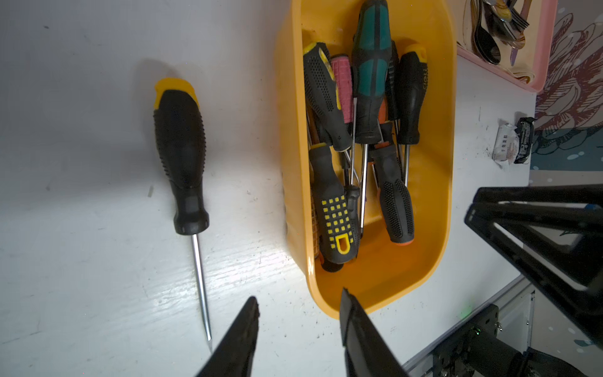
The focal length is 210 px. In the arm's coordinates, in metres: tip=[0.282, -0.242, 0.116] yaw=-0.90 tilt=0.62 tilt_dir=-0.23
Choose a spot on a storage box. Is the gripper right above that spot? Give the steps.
Storage box: pixel (437, 163)
Where the gripper would land: (244, 236)
Error right in the picture ~ 0.171 m
Error up in the picture ~ 0.058 m
Picture right, in the arm's axes = (cos(yaw), sin(yaw)) = (cos(-0.90), sin(-0.90)) = (0.622, -0.783)
Picture up, in the arm's axes = (-sin(yaw), cos(yaw)) = (0.783, 0.622)
Move = error right * picture right + error up * picture up = 0.171 * (0.622, -0.783) + 0.058 * (0.783, 0.622) = (0.152, -0.098) m
New position = tip + move = (0.282, -0.242) + (0.152, -0.098) = (0.434, -0.340) m
Length of the move = sqrt(0.152**2 + (-0.098)**2) = 0.181 m
Lined up (within 0.02 m)? 0.181 >= 0.02, so no
